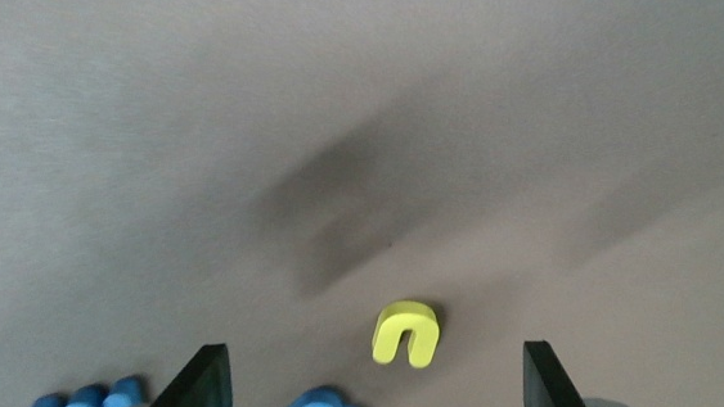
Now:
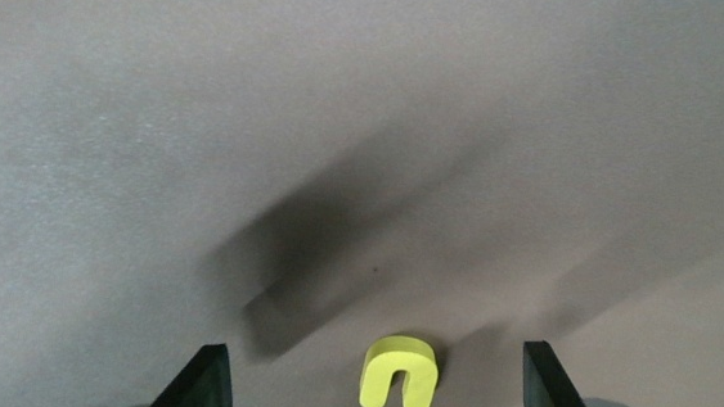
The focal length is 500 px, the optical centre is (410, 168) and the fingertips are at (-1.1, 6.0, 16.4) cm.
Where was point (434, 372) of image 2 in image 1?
[436, 331]
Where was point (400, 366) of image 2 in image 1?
[407, 326]
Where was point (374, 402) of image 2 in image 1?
[385, 356]
